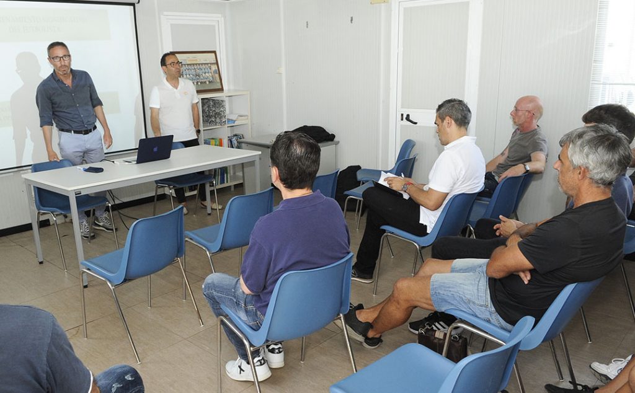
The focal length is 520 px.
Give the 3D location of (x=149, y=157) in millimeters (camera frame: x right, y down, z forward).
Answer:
(-1440, -333, 4473)

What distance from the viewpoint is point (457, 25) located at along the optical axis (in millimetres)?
4848

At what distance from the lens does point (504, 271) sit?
2.22 m

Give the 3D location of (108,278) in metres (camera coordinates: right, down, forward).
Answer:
(-1.16, 0.46, 2.90)

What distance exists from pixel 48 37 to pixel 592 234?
499 centimetres

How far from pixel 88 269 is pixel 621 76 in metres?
4.16

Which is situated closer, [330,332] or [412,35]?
[330,332]

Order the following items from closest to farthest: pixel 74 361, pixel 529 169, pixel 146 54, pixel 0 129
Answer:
pixel 74 361 → pixel 529 169 → pixel 0 129 → pixel 146 54

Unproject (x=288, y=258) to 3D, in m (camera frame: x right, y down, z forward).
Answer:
(-0.12, 0.26, 2.15)

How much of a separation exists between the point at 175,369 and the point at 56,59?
310cm

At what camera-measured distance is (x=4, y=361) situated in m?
1.07

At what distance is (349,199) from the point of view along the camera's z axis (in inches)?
225

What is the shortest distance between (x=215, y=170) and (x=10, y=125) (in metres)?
2.12

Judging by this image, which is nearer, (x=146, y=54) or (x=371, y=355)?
(x=371, y=355)

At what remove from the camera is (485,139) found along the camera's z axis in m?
4.90

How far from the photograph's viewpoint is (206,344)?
9.98ft

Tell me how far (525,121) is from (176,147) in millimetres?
3293

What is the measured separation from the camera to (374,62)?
5.47 meters

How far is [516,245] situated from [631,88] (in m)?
2.79

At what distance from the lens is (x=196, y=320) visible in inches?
131

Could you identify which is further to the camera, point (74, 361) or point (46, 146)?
point (46, 146)

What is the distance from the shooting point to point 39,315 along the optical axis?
45.0 inches

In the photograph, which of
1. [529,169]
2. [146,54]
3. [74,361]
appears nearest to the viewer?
[74,361]
